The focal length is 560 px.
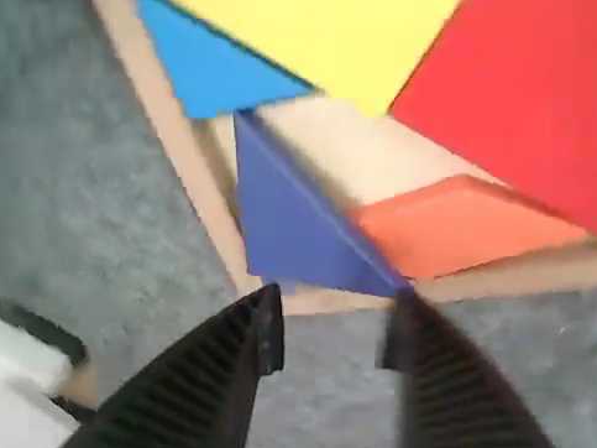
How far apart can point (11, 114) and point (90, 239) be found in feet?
0.16

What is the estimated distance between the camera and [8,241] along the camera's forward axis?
0.21 metres

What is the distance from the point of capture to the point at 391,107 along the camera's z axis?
14.0cm

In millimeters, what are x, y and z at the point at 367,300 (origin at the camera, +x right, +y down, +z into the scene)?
(22, 25, 182)

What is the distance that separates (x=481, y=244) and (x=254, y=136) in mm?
72

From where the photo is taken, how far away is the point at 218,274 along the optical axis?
19.9 centimetres

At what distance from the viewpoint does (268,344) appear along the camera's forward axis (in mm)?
118

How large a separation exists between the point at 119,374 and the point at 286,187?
0.14 m

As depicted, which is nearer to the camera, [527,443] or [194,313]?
[527,443]

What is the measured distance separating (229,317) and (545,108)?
0.291ft

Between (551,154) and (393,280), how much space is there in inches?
2.07

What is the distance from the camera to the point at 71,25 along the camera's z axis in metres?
0.15

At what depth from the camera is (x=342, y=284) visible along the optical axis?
16.5cm

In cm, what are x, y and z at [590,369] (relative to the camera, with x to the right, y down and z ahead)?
(10.2, 5.1, 19.6)

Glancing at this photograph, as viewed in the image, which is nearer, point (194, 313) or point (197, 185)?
point (197, 185)

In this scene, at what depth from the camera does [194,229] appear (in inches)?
7.42

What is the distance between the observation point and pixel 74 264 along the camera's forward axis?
0.680 ft

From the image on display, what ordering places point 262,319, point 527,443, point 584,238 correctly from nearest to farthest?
point 527,443 < point 262,319 < point 584,238

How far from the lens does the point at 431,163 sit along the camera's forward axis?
0.507ft

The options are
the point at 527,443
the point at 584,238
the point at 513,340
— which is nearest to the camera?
the point at 527,443

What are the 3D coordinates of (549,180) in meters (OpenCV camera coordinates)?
(0.064, -0.011, 0.143)

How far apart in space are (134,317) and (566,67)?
0.562ft

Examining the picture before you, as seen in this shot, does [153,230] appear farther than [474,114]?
Yes
